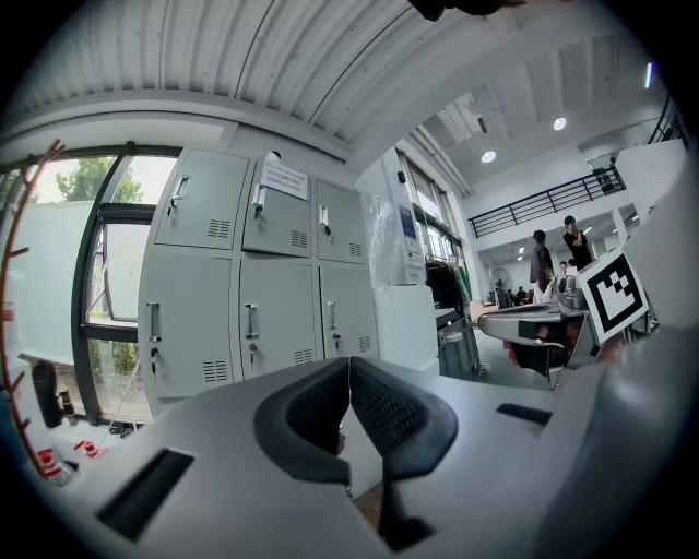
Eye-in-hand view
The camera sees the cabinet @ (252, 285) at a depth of 19.1 in.
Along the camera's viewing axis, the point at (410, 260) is 81.7 in out.
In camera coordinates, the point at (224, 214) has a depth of 18.7 in.
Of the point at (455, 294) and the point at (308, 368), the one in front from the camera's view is the point at (308, 368).
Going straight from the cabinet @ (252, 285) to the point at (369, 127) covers 75.3 in.
